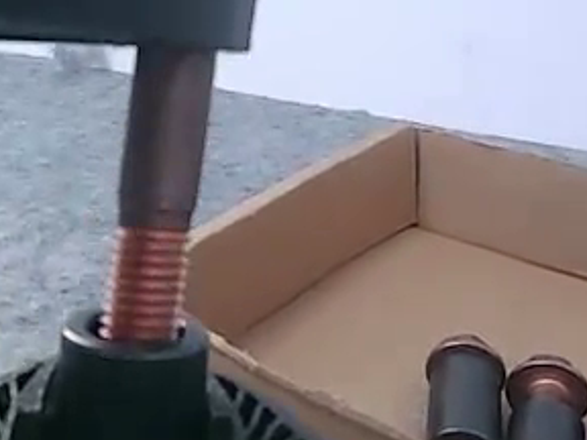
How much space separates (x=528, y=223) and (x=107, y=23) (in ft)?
0.895

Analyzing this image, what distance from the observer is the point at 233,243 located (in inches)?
10.35

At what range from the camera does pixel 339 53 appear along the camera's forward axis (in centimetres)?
48.6

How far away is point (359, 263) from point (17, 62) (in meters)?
0.310

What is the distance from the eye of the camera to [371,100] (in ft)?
1.603

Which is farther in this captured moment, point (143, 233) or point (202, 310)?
point (202, 310)

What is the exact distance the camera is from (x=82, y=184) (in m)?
0.385

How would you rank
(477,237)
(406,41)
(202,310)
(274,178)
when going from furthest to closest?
(406,41)
(274,178)
(477,237)
(202,310)

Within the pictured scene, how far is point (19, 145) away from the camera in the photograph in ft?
1.383

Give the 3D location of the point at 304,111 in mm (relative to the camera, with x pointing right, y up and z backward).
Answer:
(6, 58, -488)

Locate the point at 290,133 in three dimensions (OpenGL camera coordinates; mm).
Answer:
(-2, 43, -456)

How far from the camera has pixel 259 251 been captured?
276mm

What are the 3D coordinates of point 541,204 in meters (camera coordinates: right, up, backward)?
(0.084, 0.005, -0.327)

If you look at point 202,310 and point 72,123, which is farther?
point 72,123

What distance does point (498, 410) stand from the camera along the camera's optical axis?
242 mm

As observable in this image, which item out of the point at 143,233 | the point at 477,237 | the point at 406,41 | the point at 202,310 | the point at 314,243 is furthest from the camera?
the point at 406,41

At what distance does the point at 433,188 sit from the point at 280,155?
10.0 centimetres

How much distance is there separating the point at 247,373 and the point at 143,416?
0.335 ft

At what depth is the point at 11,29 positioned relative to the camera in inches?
2.70

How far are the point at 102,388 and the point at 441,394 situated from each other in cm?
15.4

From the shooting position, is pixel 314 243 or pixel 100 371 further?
pixel 314 243

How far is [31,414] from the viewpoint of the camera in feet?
0.350

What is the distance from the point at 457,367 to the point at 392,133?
0.349 ft
